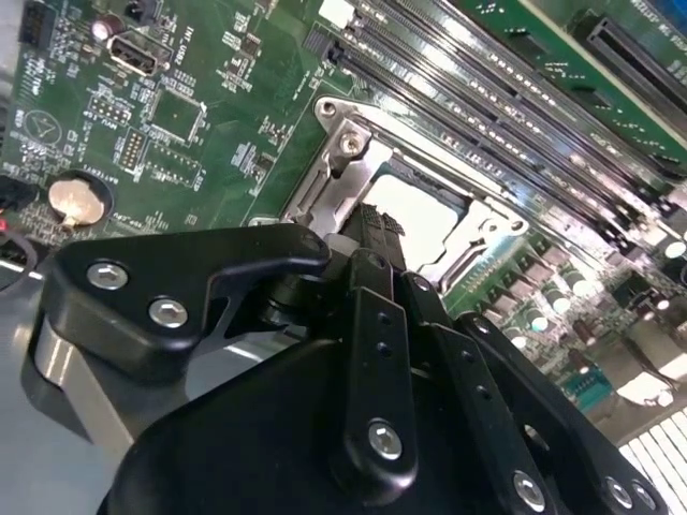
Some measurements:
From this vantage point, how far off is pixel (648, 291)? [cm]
~19.2cm
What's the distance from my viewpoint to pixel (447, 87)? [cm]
~14.7cm
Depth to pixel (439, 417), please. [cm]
~8.1cm
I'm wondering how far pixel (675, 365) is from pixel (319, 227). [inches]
~7.0in
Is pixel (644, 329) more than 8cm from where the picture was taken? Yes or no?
yes
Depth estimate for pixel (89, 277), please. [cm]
~6.9cm
